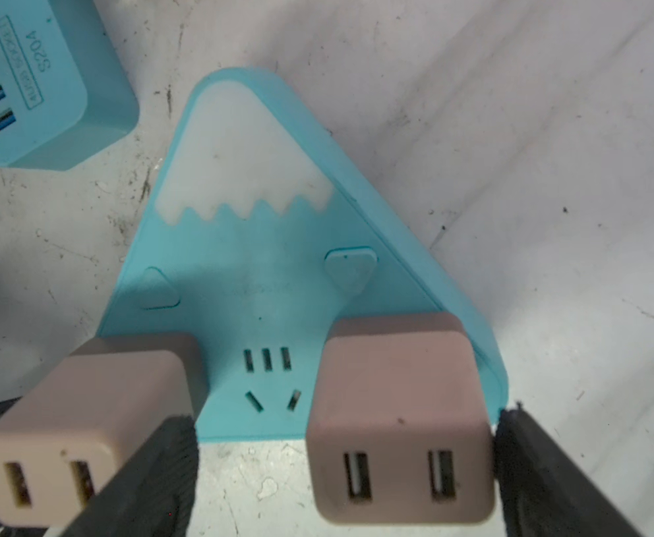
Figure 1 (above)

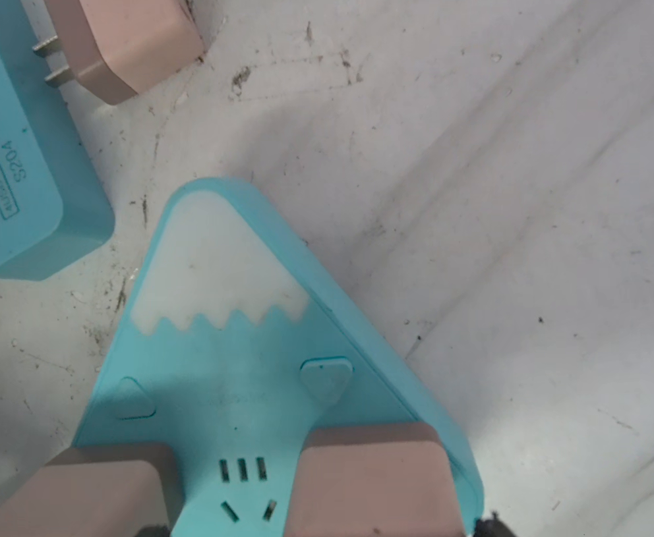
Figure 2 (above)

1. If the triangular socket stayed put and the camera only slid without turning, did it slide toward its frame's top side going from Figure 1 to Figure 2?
yes
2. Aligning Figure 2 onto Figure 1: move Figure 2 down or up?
up
